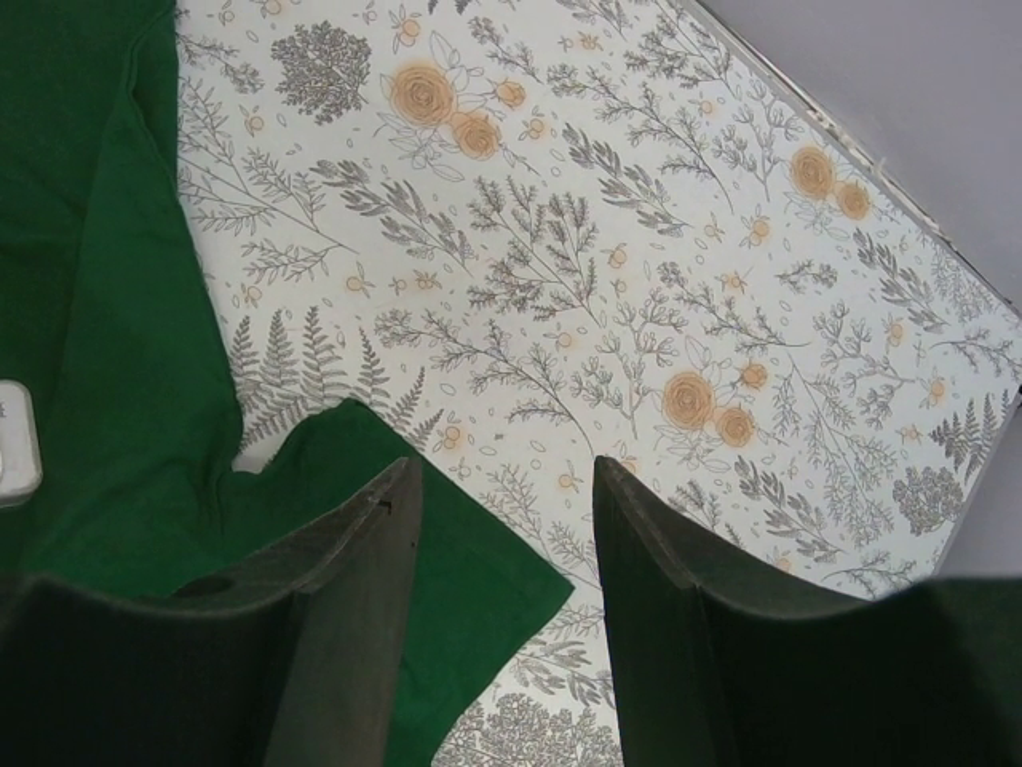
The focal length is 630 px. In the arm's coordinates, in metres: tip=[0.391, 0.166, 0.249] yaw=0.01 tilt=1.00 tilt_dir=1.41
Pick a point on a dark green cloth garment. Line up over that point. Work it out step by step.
Dark green cloth garment: at (139, 510)
Going straight down, the gripper lands at: (406, 460)
Error right in the picture: about -0.133 m
Error up in the picture: about -0.025 m
Picture right, in the arm's axes = (cos(yaw), sin(yaw)) = (cos(0.01), sin(0.01)) = (1.000, 0.010)
Picture up, in the arm's axes = (-sin(yaw), cos(yaw)) = (-0.010, 1.000)
Move = error right * picture right + error up * picture up = -0.133 * (1.000, 0.010) + (-0.025) * (-0.010, 1.000) = (-0.133, -0.026) m
New position = tip + move = (0.391, 0.166) + (-0.133, -0.026) = (0.258, 0.140) m
Length of the move = sqrt((-0.133)^2 + (-0.026)^2) = 0.136 m
Already lined up (within 0.02 m)? 0.136 >= 0.02, so no
